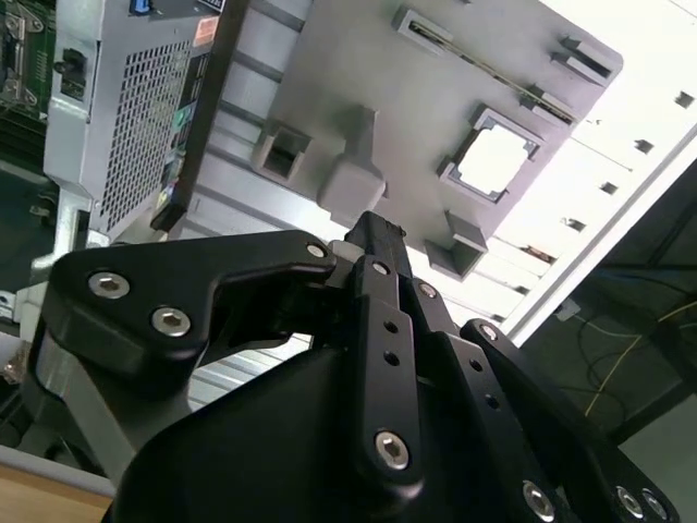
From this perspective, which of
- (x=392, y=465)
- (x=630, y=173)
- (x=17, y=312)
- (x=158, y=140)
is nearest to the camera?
(x=392, y=465)

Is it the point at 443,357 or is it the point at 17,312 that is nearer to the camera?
the point at 443,357

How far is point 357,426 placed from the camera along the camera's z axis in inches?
2.53

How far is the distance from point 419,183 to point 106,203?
9.21 inches

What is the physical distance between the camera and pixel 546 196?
0.369 metres

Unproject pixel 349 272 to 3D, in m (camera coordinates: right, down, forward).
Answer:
(0.001, 0.004, 0.126)

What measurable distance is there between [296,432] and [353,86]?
0.303 m

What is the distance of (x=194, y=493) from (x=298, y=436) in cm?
1.8

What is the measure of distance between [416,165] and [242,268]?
286 mm

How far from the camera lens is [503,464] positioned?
6.8cm

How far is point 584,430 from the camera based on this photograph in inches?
3.59

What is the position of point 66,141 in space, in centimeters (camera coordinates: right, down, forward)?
(-12.5, -5.3, 19.0)

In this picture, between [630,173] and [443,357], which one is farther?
[630,173]

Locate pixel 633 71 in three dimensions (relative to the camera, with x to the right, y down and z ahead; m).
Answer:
(0.212, -0.139, 0.315)

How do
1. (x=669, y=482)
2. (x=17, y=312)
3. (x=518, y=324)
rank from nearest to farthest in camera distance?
(x=17, y=312) < (x=518, y=324) < (x=669, y=482)

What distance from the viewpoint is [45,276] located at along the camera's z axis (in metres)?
0.241

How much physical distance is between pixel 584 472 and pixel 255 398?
2.57 inches

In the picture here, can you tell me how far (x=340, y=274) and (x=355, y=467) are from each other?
6.9 cm

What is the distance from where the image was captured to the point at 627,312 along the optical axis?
138.3 centimetres

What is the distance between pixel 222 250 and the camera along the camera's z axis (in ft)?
0.311

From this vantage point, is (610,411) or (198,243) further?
(610,411)

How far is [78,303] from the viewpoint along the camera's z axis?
6.5 cm

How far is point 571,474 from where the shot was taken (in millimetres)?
86
